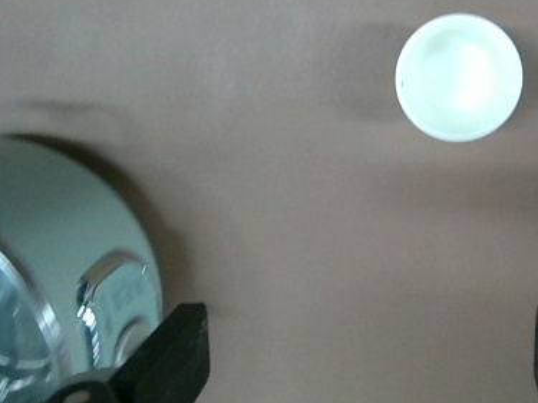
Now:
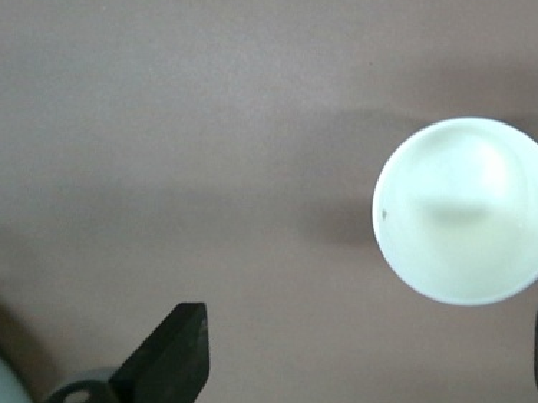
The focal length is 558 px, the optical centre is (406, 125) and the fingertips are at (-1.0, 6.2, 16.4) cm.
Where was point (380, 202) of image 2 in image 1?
[400, 75]
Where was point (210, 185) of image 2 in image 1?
[270, 78]
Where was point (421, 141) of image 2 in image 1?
[429, 33]
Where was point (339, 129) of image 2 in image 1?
[367, 38]
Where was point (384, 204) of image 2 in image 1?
[402, 77]
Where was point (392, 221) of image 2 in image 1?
[408, 88]
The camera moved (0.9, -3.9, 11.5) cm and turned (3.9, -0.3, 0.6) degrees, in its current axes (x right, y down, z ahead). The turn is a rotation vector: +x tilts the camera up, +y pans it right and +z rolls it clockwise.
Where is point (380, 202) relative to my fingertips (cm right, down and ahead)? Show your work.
Match in image 1: (400, 75)
Lens distortion: small
Without the rotation = (400, 75) rotated by (-3.9, 0.3, -0.6) degrees = (403, 113)
Shift in y = 113 - 202 = -89 px
Pixels from centre = 113 - 125 = -12 px
Depth = (focal length * move down - pixels from centre * move ahead) / shift = (558 * (-3.9) - (-12) * 11.5) / (-89) = (-2176.2 - (-138)) / (-89) = -2038.2 / (-89) = 22.9 cm
Right of the camera = (x - centre x) * depth / focal length = (380 - 406) * 22.9 / 558 = -1.1 cm
Down from the camera = (y - centre y) * depth / focal length = (202 - 125) * 22.9 / 558 = 3.2 cm
From the fingertips = (right, down, depth) - fingertips = (-1.1, 3.2, 22.9) - (-1.0, 6.2, 16.4) = (-0.1, -3.0, 6.5) cm
Would closing now pinch that exact spot? no
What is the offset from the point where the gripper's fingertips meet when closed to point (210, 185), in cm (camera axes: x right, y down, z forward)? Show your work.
Match in image 1: (270, 78)
Lens distortion: small
Without the rotation = (270, 78) rotated by (-3.9, 0.3, -0.6) degrees = (273, 118)
Shift in y = 118 - 185 = -67 px
Pixels from centre = 118 - 125 = -7 px
Depth = (focal length * move down - pixels from centre * move ahead) / shift = (558 * (-3.9) - (-7) * 11.5) / (-67) = (-2176.2 - (-80.5)) / (-67) = -2095.7 / (-67) = 31.3 cm
Right of the camera = (x - centre x) * depth / focal length = (210 - 406) * 31.3 / 558 = -11.0 cm
Down from the camera = (y - centre y) * depth / focal length = (185 - 125) * 31.3 / 558 = 3.4 cm
From the fingertips = (right, down, depth) - fingertips = (-11.0, 3.4, 31.3) - (-1.0, 6.2, 16.4) = (-10.0, -2.8, 14.9) cm
Would closing now pinch that exact spot? no
